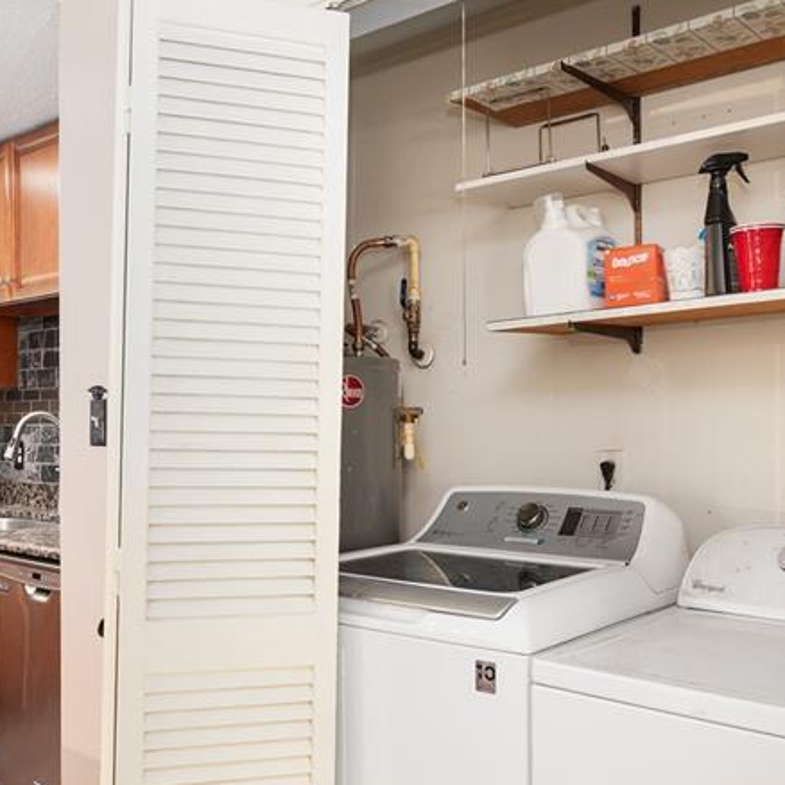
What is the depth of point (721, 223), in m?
1.688
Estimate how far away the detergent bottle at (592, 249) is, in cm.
197.3
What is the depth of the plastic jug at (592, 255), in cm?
197.3
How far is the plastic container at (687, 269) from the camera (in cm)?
179.3
